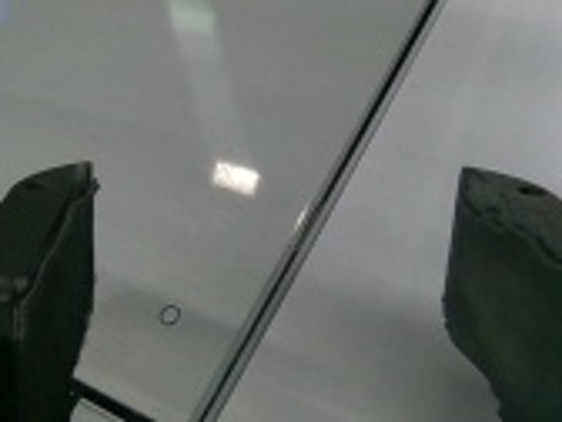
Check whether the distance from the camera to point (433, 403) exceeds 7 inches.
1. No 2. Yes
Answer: 1
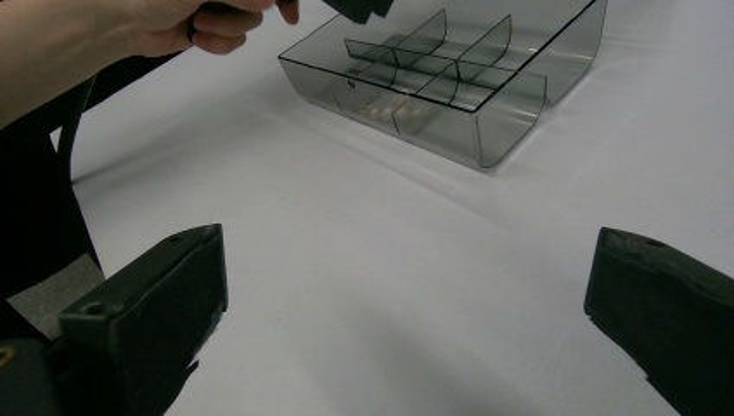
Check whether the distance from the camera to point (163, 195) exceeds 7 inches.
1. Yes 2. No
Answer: 1
